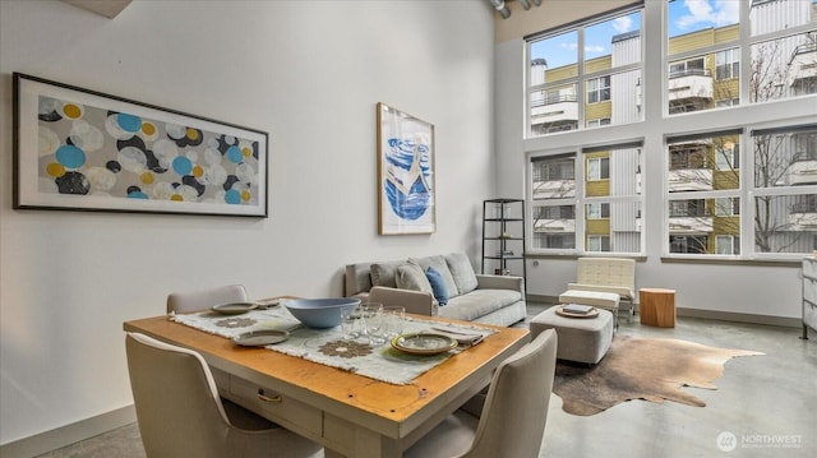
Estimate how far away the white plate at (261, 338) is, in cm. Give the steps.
Edge pixels: (233, 338), (288, 338)
Real size: about 19.9 cm
Size in pixels = 288 - 233 = 55 px
Focal length: about 400 px
Depth = focal length * real size / size in pixels = 400 * 19.9 / 55 = 144.7 cm
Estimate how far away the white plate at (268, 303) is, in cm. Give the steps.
Edge pixels: (256, 305), (280, 301)
Real size: about 13.4 cm
Size in pixels = sqrt((280 - 256)^2 + (305 - 301)^2) = 24 px
Depth = focal length * real size / size in pixels = 400 * 13.4 / 24 = 223.3 cm
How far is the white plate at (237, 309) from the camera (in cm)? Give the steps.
Edge pixels: (211, 309), (257, 306)
Real size: about 22.9 cm
Size in pixels = sqrt((257 - 211)^2 + (309 - 306)^2) = 46 px
Depth = focal length * real size / size in pixels = 400 * 22.9 / 46 = 199.1 cm
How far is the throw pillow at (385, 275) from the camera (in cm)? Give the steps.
Edge pixels: (371, 264), (403, 264)
Real size: about 29.5 cm
Size in pixels = 403 - 371 = 32 px
Depth = focal length * real size / size in pixels = 400 * 29.5 / 32 = 368.8 cm
